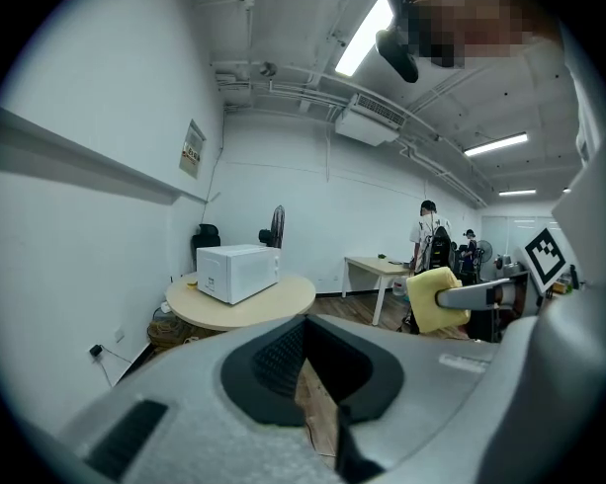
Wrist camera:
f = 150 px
**How far back from the lens is pixel [384, 185] (metres)? Leave out the unit.**
2.61

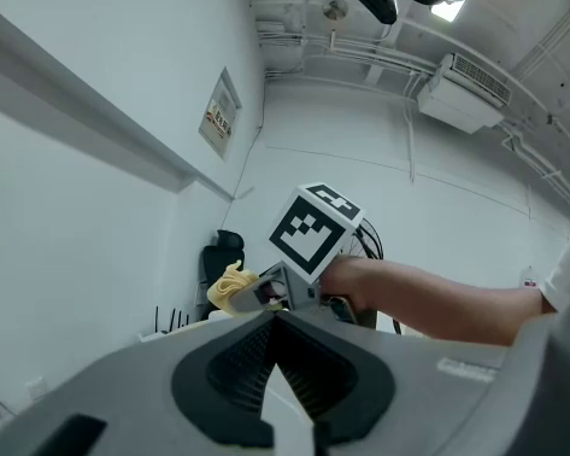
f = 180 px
**How far back from the lens is pixel [398, 120] (metres)? Leave out the unit.**
1.76

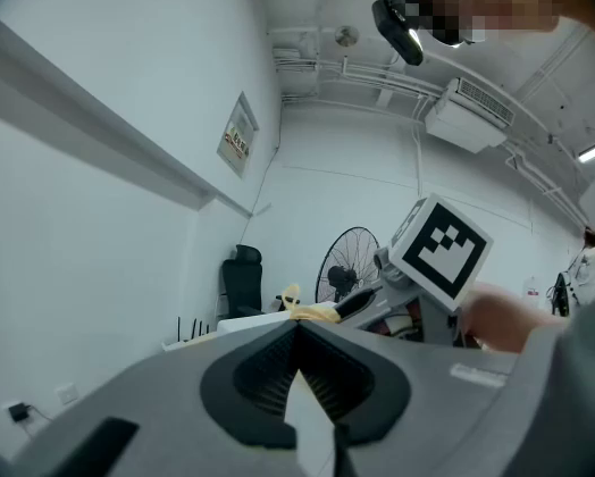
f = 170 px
**How far back from the lens is pixel [165, 278] (metres)? Leave out the unit.**
0.85

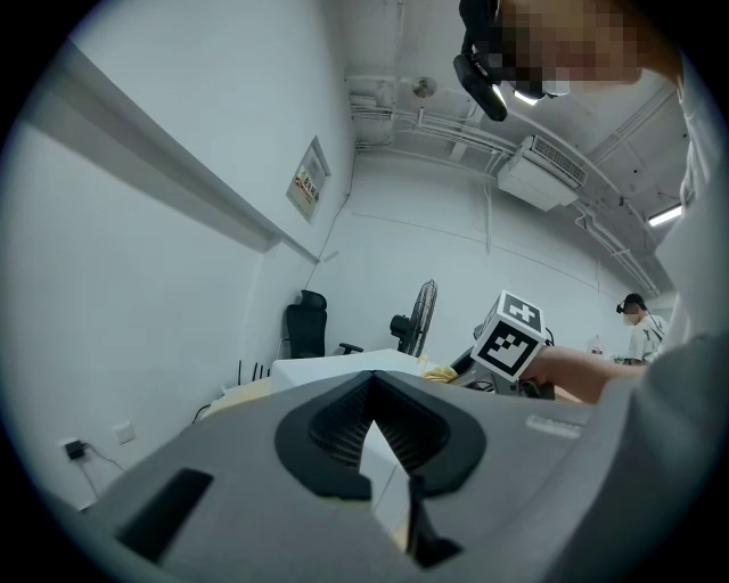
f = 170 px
**How far back from the lens is pixel [293, 382] (metres)? Leave out the unit.**
0.23

